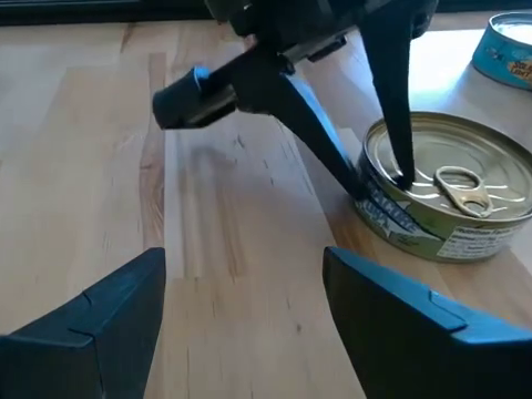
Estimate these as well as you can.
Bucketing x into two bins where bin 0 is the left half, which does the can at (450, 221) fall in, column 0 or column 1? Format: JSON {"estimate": "column 1"}
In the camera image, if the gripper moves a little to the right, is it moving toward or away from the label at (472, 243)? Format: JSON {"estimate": "toward"}
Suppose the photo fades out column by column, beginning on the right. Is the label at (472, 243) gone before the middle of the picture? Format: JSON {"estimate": "yes"}
